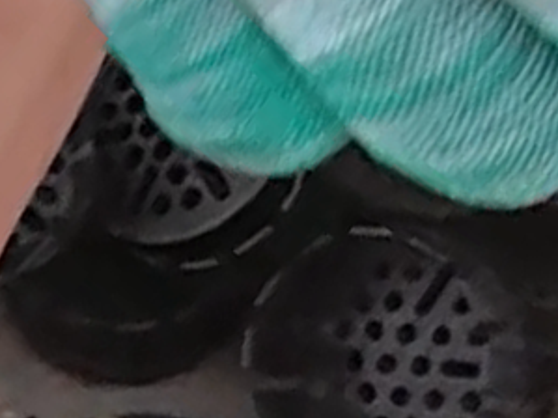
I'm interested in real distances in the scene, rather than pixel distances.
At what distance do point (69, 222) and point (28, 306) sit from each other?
0.207ft

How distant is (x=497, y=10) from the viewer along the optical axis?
124 millimetres

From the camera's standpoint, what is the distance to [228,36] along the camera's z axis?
13.3 centimetres

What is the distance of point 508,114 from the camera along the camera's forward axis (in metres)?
0.134

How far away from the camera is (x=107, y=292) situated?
0.713 m

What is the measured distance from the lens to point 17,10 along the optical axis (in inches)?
14.15

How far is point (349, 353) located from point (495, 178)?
54.9cm

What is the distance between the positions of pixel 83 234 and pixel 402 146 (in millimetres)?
584

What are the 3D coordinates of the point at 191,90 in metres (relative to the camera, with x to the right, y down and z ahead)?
(-0.009, -0.012, 0.141)

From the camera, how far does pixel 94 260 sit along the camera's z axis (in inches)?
28.14

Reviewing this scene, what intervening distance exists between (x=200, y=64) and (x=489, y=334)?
52.9 cm

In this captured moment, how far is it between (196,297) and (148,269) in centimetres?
3.0

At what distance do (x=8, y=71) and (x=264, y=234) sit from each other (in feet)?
0.933

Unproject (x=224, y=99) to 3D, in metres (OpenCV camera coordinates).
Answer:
(-0.006, -0.011, 0.141)

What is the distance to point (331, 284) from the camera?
671mm

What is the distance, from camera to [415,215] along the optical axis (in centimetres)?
62.3

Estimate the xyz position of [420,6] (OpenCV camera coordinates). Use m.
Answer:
(0.013, -0.018, 0.124)

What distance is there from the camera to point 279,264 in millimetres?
666
